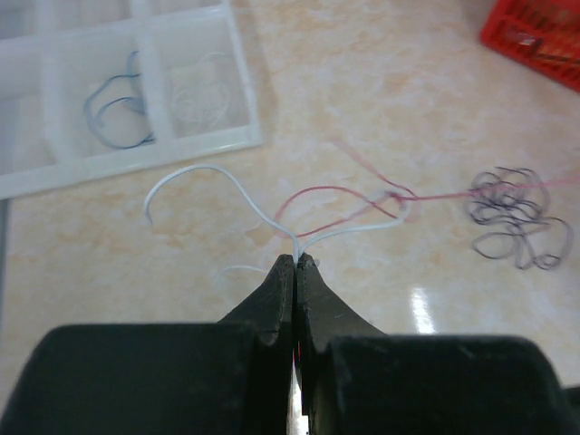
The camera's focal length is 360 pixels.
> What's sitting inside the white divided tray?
Blue-grey and white cord pieces
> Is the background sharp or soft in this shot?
Soft, slightly blurry
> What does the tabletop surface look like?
Pale beige, faint wood-like grain
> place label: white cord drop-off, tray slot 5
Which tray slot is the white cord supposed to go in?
The white cord should go in tray slot 5.
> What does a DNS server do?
Translates domain names to IP addresses
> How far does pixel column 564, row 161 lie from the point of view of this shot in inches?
20.0 inches
